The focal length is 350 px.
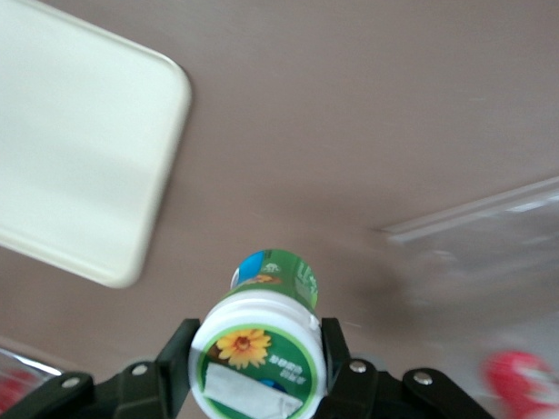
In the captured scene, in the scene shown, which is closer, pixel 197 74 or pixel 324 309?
pixel 197 74

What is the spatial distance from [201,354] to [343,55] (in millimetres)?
301

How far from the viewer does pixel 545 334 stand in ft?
1.294

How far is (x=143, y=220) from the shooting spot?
1.300ft

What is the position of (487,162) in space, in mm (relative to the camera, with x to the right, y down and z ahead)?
(212, -48, 352)

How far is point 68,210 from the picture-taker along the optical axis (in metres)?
0.400

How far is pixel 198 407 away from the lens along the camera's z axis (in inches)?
18.37

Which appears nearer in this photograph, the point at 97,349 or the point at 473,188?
the point at 473,188

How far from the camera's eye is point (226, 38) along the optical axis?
13.35 inches

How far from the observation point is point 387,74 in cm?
33.7

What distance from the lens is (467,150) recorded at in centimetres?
35.0

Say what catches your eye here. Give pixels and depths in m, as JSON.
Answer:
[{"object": "white lid", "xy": [259, 363], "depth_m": 0.131}]

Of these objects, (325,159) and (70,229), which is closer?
(325,159)

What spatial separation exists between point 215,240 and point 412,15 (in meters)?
0.300

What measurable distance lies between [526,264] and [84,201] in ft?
1.624

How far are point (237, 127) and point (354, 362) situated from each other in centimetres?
29.5

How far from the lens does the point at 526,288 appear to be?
0.383 meters

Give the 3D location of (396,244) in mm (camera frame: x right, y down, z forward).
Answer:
(129, 39, 383)
